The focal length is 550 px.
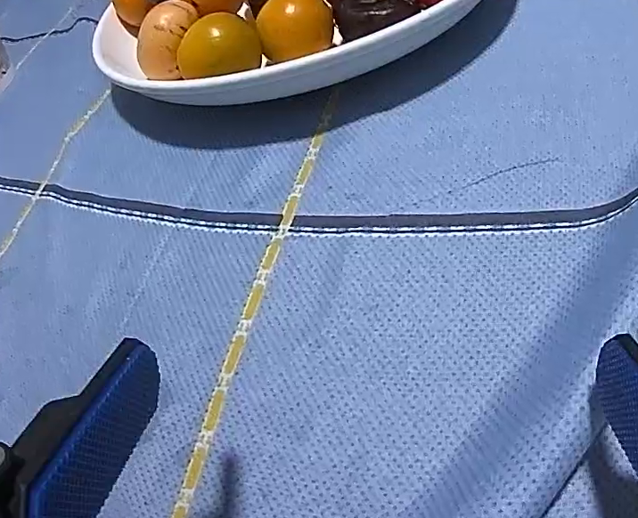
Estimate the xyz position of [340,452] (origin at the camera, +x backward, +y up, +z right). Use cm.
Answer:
(-15.4, -5.7, 0.5)

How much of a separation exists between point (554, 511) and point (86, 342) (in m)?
0.175

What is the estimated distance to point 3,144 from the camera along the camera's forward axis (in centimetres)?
32.2

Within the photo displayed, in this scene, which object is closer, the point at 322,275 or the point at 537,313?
the point at 537,313

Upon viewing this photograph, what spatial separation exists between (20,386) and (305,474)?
0.129 m

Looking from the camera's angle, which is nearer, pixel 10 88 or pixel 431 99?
pixel 431 99

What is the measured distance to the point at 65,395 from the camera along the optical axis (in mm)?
192

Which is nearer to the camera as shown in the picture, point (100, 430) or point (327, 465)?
point (100, 430)

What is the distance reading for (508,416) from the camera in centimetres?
14.4

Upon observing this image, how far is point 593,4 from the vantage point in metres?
0.238

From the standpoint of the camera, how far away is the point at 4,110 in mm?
353

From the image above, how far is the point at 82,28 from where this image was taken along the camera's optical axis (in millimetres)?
396

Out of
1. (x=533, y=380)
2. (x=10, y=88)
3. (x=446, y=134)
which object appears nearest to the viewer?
(x=533, y=380)

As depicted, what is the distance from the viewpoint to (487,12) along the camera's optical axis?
256mm

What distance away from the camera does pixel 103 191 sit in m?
0.254

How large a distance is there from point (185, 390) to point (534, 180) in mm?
144

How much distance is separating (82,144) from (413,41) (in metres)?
0.190

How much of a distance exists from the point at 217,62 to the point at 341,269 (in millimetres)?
105

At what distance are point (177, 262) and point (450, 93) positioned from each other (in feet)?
0.446

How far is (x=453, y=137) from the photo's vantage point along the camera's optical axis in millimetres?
210

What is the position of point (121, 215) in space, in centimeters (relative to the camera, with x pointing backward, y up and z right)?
(-24.0, 1.8, -9.1)

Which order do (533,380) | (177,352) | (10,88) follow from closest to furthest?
(533,380) < (177,352) < (10,88)

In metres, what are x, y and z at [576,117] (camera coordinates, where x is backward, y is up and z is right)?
(-0.199, 0.056, 0.104)
